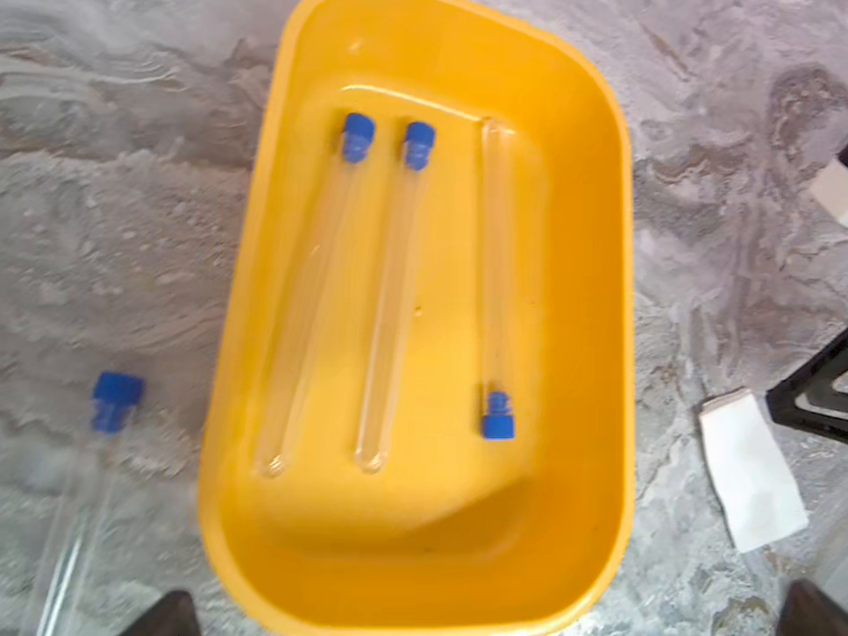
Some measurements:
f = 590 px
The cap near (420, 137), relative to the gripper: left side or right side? Left for the cap near (420, 137).
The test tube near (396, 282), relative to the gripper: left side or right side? Left for the test tube near (396, 282).
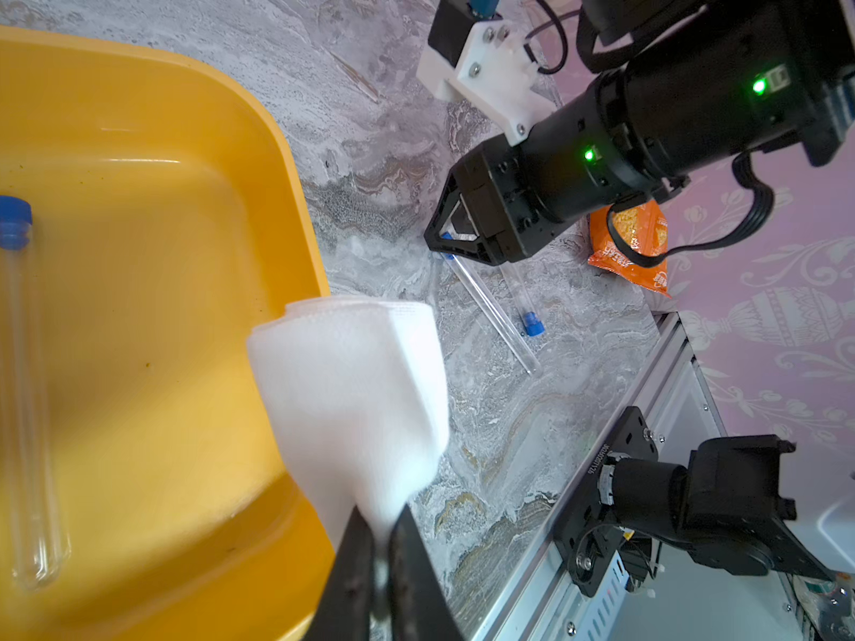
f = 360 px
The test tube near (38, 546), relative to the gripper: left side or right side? Left for the test tube near (38, 546).
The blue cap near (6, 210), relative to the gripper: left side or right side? Left for the blue cap near (6, 210).
